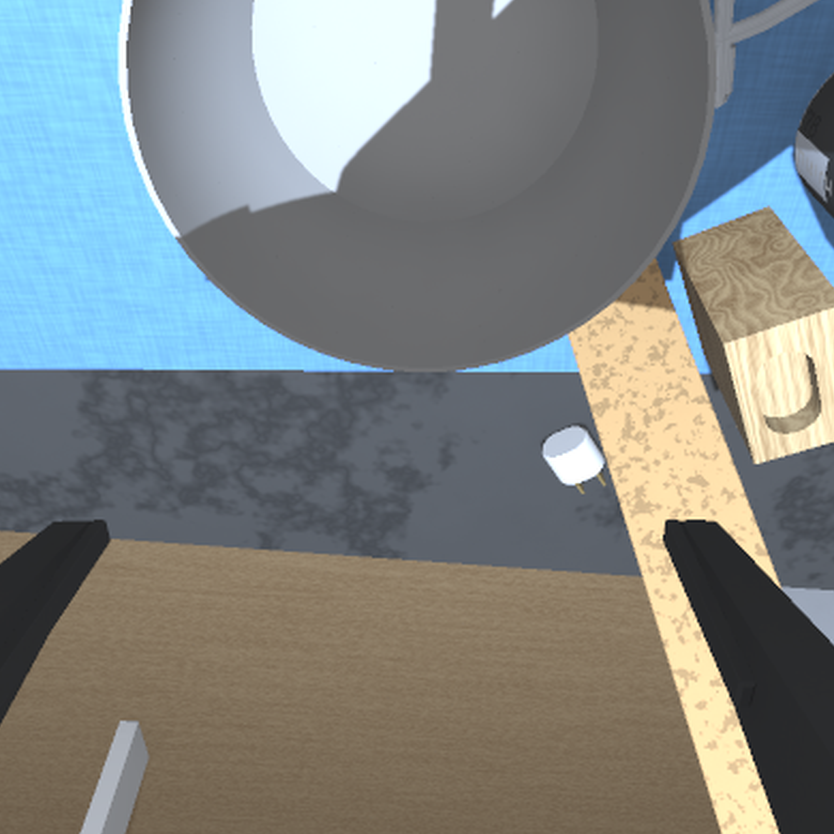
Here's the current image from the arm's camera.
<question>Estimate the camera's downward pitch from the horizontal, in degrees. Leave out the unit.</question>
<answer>50</answer>
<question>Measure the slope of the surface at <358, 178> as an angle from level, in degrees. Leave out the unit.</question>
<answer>0</answer>
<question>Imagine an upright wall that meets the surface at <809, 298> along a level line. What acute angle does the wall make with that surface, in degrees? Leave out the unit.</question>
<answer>0</answer>
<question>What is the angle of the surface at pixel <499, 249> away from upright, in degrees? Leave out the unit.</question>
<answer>19</answer>
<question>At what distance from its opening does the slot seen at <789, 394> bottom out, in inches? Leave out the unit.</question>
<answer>0.4</answer>
